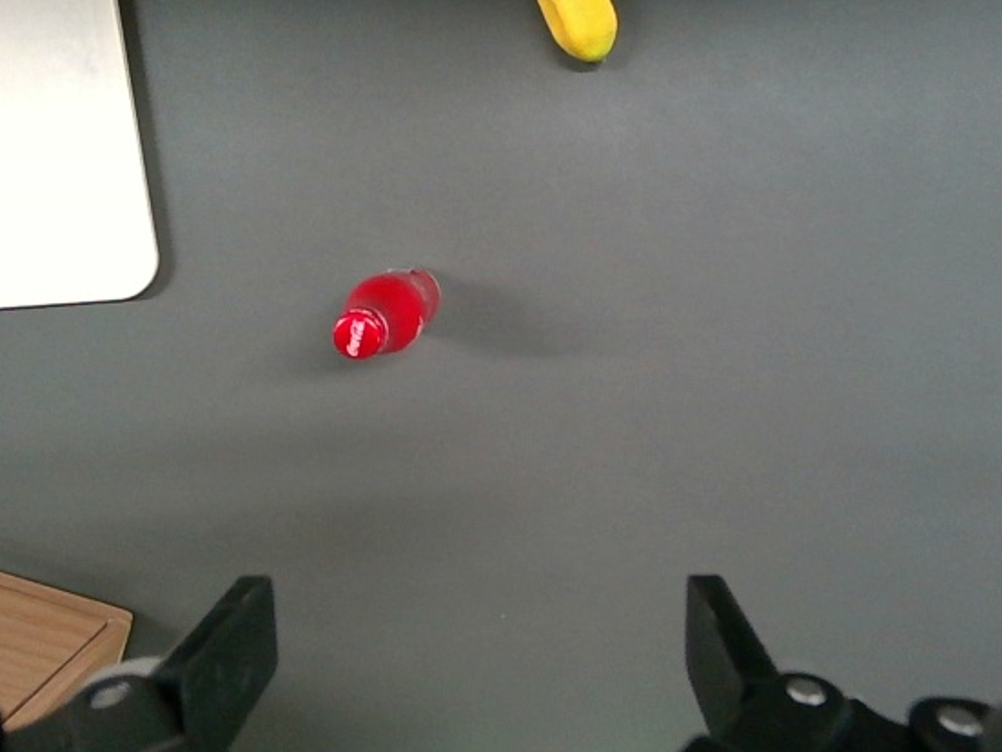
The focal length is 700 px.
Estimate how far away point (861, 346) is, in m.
0.587
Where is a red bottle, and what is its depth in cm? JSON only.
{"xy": [389, 309], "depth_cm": 42.5}
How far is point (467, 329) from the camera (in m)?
0.573
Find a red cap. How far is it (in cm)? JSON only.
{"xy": [360, 329], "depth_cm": 39.4}
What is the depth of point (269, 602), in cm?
14.0
